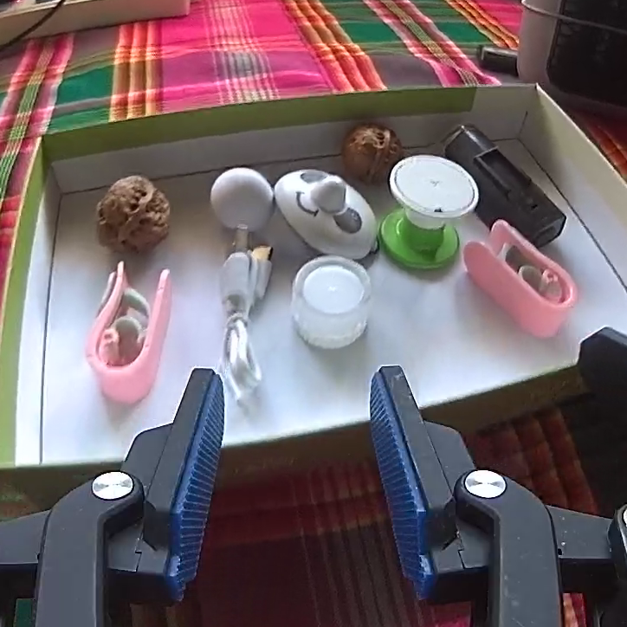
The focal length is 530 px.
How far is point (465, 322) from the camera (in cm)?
19.1
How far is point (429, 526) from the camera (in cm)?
7.1
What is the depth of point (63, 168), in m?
0.220
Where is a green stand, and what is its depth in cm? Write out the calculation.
Pixel: (422, 249)
Endpoints: (379, 230), (456, 254)
Apparent span = sqrt((456 - 379)^2 + (254 - 230)^2) = 81 px
Actual span ≈ 3.3 cm
Distance = focal length * actual span / apparent span = 530 * 3.3 / 81 = 21.6 cm
